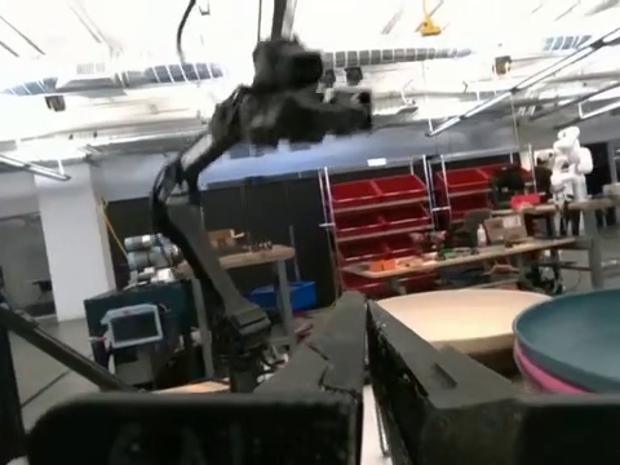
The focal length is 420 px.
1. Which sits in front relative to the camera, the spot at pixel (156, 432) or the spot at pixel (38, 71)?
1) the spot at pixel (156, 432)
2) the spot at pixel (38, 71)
1) the spot at pixel (156, 432)
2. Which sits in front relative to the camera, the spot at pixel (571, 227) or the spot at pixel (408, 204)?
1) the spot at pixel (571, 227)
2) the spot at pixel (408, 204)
1) the spot at pixel (571, 227)
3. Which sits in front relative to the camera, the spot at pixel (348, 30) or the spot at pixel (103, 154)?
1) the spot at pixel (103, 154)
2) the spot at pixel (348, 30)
2) the spot at pixel (348, 30)
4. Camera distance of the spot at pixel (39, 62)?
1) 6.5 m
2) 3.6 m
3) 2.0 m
2) 3.6 m
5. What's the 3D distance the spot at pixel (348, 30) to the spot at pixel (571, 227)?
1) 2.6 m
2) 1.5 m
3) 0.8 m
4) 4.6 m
1) 2.6 m
